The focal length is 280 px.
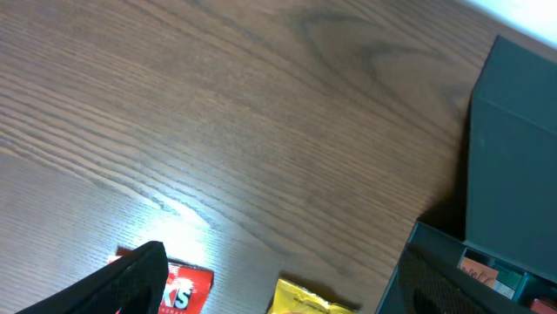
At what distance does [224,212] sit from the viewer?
0.327m

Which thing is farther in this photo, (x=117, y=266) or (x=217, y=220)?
(x=217, y=220)

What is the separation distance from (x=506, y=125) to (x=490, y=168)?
72 mm

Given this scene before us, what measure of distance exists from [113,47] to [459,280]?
1.187 ft

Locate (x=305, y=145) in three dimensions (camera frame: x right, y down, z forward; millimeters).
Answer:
(29, -14, 329)

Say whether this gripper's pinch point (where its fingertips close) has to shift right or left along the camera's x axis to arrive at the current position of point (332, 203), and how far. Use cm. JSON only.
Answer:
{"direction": "right", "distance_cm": 6.2}

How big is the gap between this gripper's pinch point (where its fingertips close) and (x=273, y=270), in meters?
0.260

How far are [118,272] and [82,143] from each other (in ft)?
0.995

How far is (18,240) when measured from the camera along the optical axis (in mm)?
312

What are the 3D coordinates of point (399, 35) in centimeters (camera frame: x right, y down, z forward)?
(13.9, -14.2, 32.8)

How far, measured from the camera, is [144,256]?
0.269ft

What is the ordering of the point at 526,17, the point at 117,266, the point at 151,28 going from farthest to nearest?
the point at 526,17 → the point at 151,28 → the point at 117,266

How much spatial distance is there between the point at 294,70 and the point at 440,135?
7.58 inches

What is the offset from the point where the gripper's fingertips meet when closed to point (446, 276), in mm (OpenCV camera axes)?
(42, -4, -25)

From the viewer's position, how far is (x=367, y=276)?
0.344 m

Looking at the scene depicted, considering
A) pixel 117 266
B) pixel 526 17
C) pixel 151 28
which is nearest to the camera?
pixel 117 266

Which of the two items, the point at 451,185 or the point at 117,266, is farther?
the point at 451,185

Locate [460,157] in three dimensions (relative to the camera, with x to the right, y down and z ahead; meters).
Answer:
(0.220, 0.000, 0.343)

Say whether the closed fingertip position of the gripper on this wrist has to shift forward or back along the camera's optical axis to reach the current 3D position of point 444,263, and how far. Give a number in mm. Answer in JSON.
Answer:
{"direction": "back", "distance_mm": 19}

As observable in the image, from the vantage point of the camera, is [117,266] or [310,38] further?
[310,38]

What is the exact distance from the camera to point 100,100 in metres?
0.309

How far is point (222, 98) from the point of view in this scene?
31.9cm

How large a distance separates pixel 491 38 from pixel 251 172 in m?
0.329

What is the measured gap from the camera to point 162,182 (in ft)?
1.048

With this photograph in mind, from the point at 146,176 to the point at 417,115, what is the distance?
322 mm

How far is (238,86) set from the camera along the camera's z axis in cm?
31.9

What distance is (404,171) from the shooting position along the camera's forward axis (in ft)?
1.111
